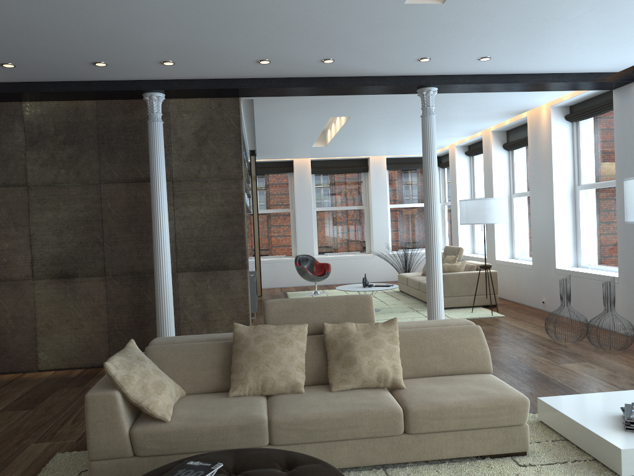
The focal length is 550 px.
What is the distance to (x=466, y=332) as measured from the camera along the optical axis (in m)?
3.89

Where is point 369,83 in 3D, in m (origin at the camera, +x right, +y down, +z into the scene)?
(0.55, -1.63, 5.80)

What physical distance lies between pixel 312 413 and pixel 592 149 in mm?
6215

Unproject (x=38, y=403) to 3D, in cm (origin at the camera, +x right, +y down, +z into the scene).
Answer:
(-245, 145, 483)

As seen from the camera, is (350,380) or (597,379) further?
(597,379)

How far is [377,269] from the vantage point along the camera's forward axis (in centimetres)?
1319

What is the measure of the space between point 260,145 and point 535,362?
668 centimetres

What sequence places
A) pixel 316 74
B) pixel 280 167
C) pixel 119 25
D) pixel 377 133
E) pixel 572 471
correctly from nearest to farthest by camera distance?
pixel 572 471 → pixel 119 25 → pixel 316 74 → pixel 377 133 → pixel 280 167

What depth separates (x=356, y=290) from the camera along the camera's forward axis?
8.47 meters

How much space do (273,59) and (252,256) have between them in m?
8.47

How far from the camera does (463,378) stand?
3668 millimetres

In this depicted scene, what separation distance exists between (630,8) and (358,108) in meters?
3.72

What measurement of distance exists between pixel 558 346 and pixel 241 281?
3586mm

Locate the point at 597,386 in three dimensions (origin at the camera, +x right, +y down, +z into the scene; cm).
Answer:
(236, 125, 461)

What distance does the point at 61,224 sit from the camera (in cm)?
592

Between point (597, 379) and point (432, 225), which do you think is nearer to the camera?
point (597, 379)

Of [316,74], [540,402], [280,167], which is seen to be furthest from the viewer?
[280,167]

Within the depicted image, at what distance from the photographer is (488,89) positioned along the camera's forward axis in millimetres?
6193

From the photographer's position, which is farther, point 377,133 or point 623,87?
point 377,133

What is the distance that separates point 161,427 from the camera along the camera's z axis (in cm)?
307

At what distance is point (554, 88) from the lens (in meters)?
6.28

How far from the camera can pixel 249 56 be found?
493 centimetres

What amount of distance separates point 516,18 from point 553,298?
4.93 m
